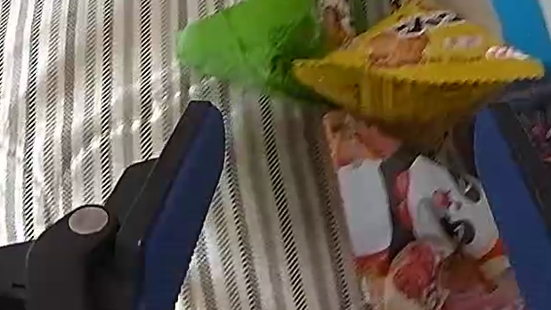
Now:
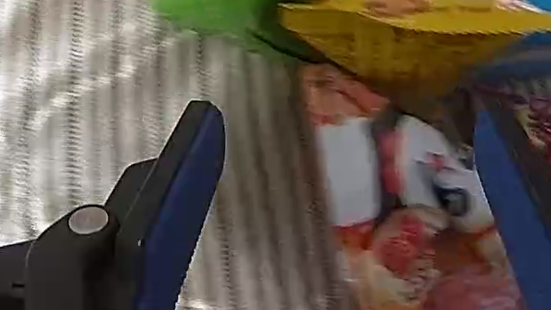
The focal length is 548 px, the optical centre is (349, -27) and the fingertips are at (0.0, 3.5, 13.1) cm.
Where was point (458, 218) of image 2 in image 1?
[465, 245]
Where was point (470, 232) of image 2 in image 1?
[476, 256]
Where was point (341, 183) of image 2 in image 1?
[358, 218]
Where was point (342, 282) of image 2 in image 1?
[359, 304]
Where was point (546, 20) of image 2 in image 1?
[531, 68]
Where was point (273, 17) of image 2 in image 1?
[287, 68]
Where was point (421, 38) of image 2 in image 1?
[418, 88]
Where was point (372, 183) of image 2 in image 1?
[387, 218]
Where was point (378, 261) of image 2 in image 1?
[394, 286]
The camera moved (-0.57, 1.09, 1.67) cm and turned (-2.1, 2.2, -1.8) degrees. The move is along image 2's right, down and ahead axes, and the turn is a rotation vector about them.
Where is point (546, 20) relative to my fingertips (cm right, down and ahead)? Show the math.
In image 1: (531, 68)
Lens distortion: small
Corrected for the turn = (531, 68) rotated by (2.1, -2.2, 1.8) degrees = (504, 52)
Parallax in x = 504 − 546 = -42 px
Pixels from centre = 504 − 349 = 155 px
Depth = (focal length × move right − pixels from centre × move ahead) ÷ parallax = (548 × (-0.57) − 155 × 1.67) ÷ (-42) = (-312.36 − 258.85) ÷ (-42) = -571.21 ÷ (-42) = 13.6 cm
Right of the camera ≈ 5.1 cm
Down from the camera ≈ 1.2 cm
Offset = (right, down, depth) − fingertips = (5.1, 1.2, 13.6) − (0.0, 3.5, 13.1) = (5.1, -2.3, 0.5) cm
Would the fingertips close on that exact spot? no
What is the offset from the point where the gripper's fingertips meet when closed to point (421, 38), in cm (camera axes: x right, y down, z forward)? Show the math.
In image 1: (418, 88)
Lens distortion: small
Corrected for the turn = (418, 88) rotated by (2.1, -2.2, 1.8) degrees = (393, 69)
Parallax in y = 69 − 38 = 31 px
Pixels from centre = 69 − (-27) = 96 px
Depth = (focal length × move down − pixels from centre × move ahead) ÷ parallax = (548 × 1.09 − 96 × 1.67) ÷ 31 = (597.32 − 160.32) ÷ 31 = 437 ÷ 31 = 14.1 cm
Right of the camera = (x − centre x) × depth ÷ focal length = (421 − 349) × 14.1 ÷ 548 = 1.9 cm
Down from the camera = (y − centre y) × depth ÷ focal length = (38 − (-27)) × 14.1 ÷ 548 = 1.7 cm
Offset = (right, down, depth) − fingertips = (1.9, 1.7, 14.1) − (0.0, 3.5, 13.1) = (1.9, -1.8, 1.0) cm
Would the fingertips close on that exact spot? maybe
